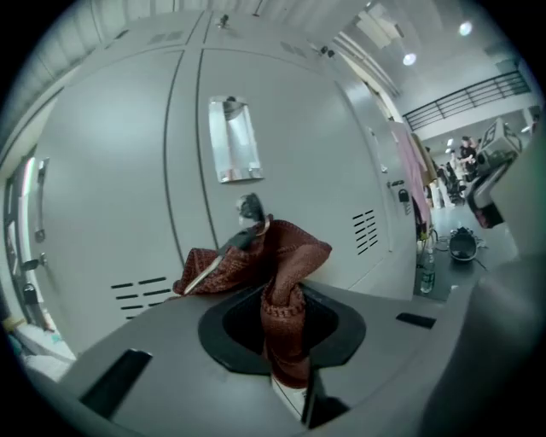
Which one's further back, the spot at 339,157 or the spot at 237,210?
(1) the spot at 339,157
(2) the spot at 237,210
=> (1) the spot at 339,157
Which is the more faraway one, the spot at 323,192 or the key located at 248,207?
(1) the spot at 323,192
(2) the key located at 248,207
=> (1) the spot at 323,192
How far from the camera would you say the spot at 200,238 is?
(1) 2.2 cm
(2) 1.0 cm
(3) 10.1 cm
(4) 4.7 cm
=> (3) 10.1 cm
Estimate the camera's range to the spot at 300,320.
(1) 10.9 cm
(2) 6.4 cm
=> (2) 6.4 cm
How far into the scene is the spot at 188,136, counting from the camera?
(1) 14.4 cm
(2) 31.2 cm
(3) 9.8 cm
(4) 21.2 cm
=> (3) 9.8 cm
